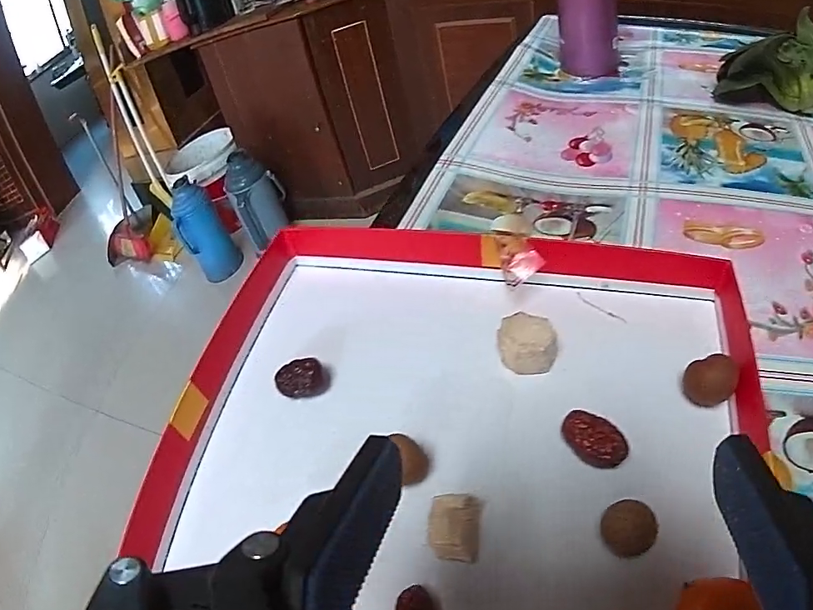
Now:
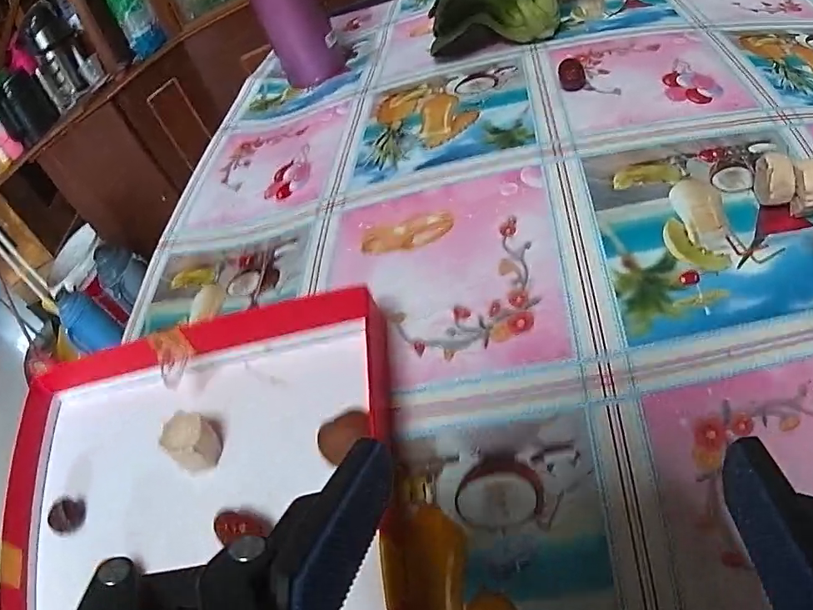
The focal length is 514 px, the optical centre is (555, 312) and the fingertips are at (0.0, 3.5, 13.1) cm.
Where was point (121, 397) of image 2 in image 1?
[394, 282]
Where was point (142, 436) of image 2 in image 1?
[429, 324]
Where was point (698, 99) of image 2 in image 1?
out of view
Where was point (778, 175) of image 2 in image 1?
out of view
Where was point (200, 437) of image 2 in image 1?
[550, 341]
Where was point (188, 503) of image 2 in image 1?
[509, 398]
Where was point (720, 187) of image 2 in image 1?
out of view
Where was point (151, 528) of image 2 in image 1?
[449, 412]
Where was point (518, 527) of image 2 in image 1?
out of view
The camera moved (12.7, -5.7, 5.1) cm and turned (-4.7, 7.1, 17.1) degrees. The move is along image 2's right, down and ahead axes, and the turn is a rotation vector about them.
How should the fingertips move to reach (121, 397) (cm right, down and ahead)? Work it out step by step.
In image 1: (394, 282)
Lens distortion: too large to triangulate
Depth ≈ 21.4 cm
Right of the camera ≈ -25.1 cm
Down from the camera ≈ 5.0 cm
From the fingertips = (right, down, depth) - fingertips = (-25.1, 5.0, 21.4) - (0.0, 3.5, 13.1) = (-25.1, 1.5, 8.3) cm
Between the fingers? no
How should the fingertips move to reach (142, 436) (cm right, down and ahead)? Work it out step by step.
In image 1: (429, 324)
Lens distortion: too large to triangulate
Depth ≈ 19.9 cm
Right of the camera ≈ -21.8 cm
Down from the camera ≈ 6.5 cm
From the fingertips = (right, down, depth) - fingertips = (-21.8, 6.5, 19.9) - (0.0, 3.5, 13.1) = (-21.8, 3.0, 6.8) cm
Between the fingers? no
